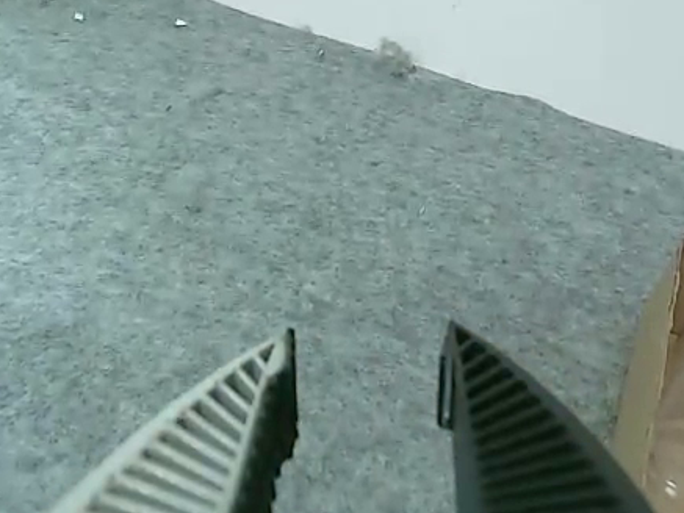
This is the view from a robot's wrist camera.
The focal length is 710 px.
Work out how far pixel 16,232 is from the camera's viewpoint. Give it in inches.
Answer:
Depth: 12.3 inches.
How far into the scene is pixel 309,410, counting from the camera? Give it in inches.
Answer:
Looks like 10.0 inches.
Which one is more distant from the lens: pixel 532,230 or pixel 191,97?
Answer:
Pixel 191,97.
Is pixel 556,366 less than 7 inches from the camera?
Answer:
No.
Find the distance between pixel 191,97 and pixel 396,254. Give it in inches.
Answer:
Roughly 6.3 inches in a straight line.
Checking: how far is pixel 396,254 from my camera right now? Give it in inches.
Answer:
Roughly 12.4 inches from the viewpoint.
